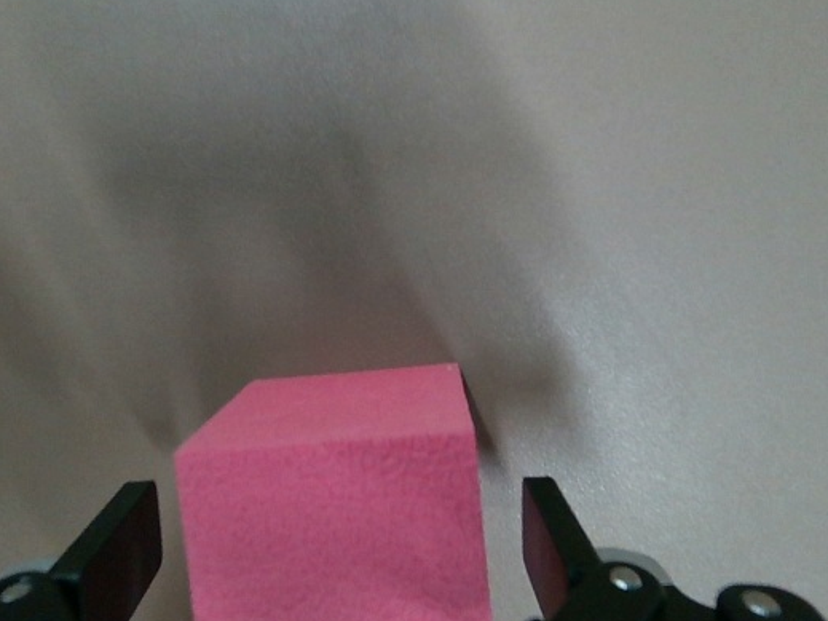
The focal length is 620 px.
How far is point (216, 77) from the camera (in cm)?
17.7
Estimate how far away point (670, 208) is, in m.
0.169
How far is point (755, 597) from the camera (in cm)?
9.6
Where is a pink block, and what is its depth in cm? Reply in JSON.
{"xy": [332, 514], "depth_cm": 11.8}
